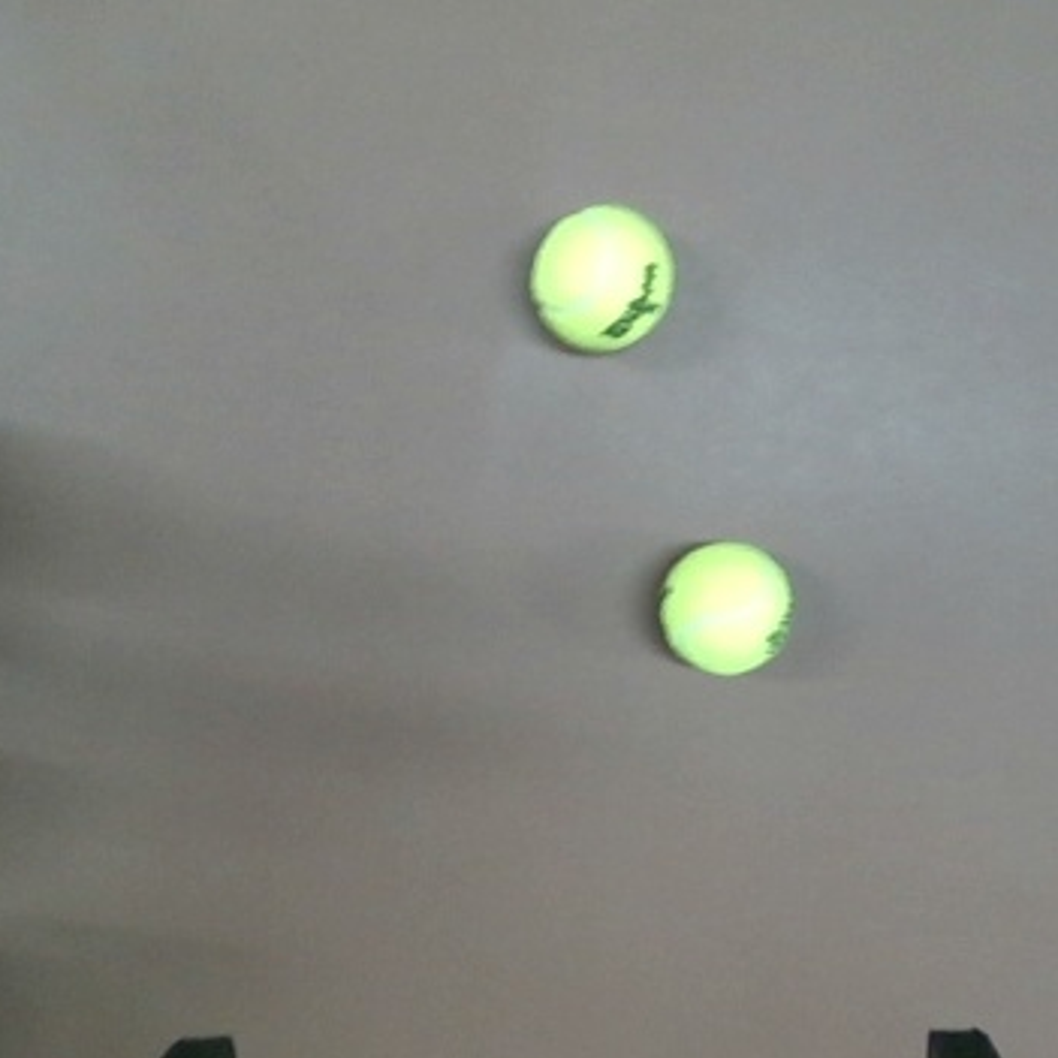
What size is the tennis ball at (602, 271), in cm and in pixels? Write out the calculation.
True span ≈ 6.7 cm
Edge pixels: (602, 206), (602, 351)
Apparent span = 351 - 206 = 145 px
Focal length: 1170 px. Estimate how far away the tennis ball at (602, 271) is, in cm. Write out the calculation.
Distance = focal length × true span / apparent span = 1170 × 6.7 / 145 = 54.1 cm
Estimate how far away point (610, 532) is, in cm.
63.2
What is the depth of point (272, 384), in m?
0.607
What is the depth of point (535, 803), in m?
0.653
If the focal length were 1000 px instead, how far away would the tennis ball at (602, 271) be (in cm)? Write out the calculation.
Distance = focal length × true span / apparent span = 1000 × 6.7 / 145 = 46.2 cm
